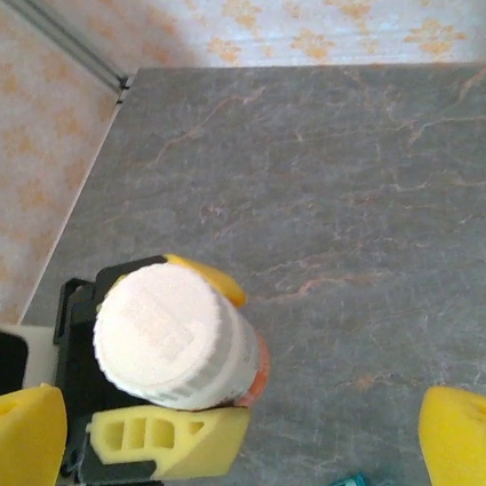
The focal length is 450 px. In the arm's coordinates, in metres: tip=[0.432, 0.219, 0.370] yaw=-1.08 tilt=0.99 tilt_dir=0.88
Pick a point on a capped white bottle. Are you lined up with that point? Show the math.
Capped white bottle: at (174, 339)
Where the gripper would land if it went straight down: (457, 434)
Gap right in the image ~ -0.034 m
Gap up in the image ~ 0.021 m
Image right, in the arm's axes = (cos(yaw), sin(yaw)) = (cos(-1.08), sin(-1.08)) = (0.471, -0.882)
Image up, in the arm's axes = (-sin(yaw), cos(yaw)) = (0.882, 0.471)
Move = gap right * image right + gap up * image up = -0.034 * (0.471, -0.882) + 0.021 * (0.882, 0.471) = (0.003, 0.040) m
Target = tip + move = (0.432, 0.219) + (0.003, 0.040) = (0.435, 0.259) m
Distance to move = sqrt(0.003**2 + 0.040**2) = 0.040 m
Lined up (within 0.02 m)? 0.040 >= 0.02, so no
